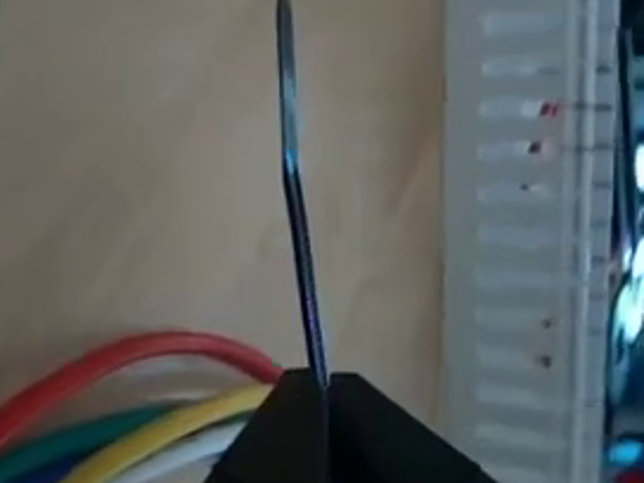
Quick sanity check: the spot at pixel <254, 176> more than 0.067 meters out from the camera?
A. No
B. Yes
B
How far back from the lens is the spot at pixel <84, 259>?
A. 0.11 meters
B. 0.18 meters
A
Camera-to-spot at pixel <114, 458> range?
A. 0.10 meters
B. 0.05 meters
A
